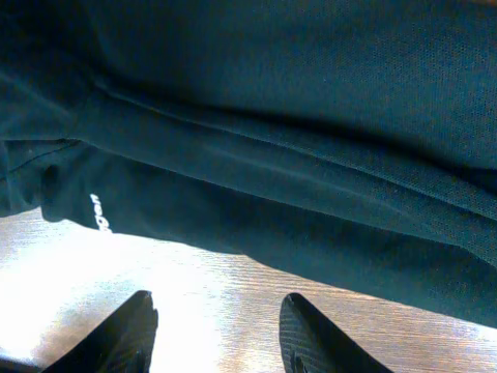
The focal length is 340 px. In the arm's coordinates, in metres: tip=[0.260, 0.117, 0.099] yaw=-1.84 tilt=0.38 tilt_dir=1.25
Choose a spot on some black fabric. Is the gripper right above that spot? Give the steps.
Black fabric: at (313, 135)
Spot straight below the gripper: (278, 196)
Offset right in the image: about 0.013 m
Offset up in the image: about 0.033 m
Image right, in the arm's axes = (cos(yaw), sin(yaw)) = (cos(-1.84), sin(-1.84)) = (-0.266, -0.964)
Image up, in the arm's axes = (-sin(yaw), cos(yaw)) = (0.964, -0.266)
Move = offset right * image right + offset up * image up = 0.013 * (-0.266, -0.964) + 0.033 * (0.964, -0.266) = (0.028, -0.021) m
New position = tip + move = (0.260, 0.117) + (0.028, -0.021) = (0.288, 0.096) m
Length of the move = sqrt(0.028^2 + (-0.021)^2) = 0.035 m
Lined up (within 0.02 m)? 0.035 >= 0.02, so no
